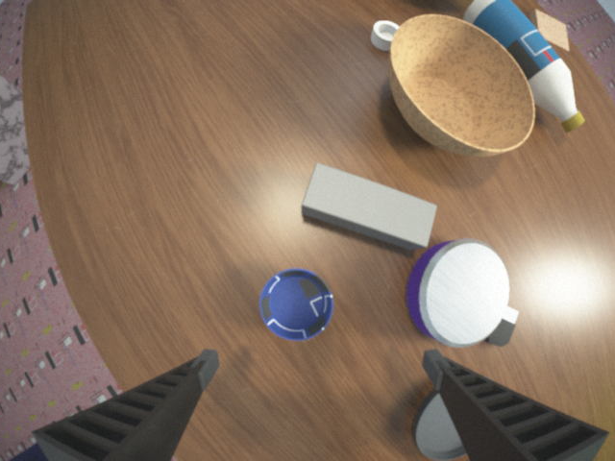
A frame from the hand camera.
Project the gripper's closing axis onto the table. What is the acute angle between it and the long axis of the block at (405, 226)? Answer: 18°
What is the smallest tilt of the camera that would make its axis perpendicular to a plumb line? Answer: 83°
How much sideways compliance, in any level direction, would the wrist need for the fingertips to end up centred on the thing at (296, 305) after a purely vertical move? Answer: 2.4 centimeters
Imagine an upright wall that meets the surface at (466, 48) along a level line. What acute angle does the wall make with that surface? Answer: 21°
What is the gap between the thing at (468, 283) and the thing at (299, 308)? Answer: 6.1 centimeters
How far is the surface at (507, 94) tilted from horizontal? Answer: 69°
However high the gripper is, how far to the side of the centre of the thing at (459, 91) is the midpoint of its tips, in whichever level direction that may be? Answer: 22.8 centimeters
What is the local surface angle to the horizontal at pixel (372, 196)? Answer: 0°
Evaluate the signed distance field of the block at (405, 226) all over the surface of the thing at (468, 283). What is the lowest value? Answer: 1.0 centimeters
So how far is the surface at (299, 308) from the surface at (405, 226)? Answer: 10.0 centimeters
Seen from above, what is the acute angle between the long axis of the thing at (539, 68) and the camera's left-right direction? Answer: 58°
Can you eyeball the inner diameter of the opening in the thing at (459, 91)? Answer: 13.2 centimeters
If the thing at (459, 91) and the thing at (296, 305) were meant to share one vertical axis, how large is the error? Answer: 21.9 centimeters
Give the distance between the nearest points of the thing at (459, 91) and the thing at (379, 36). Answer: 2.5 centimeters
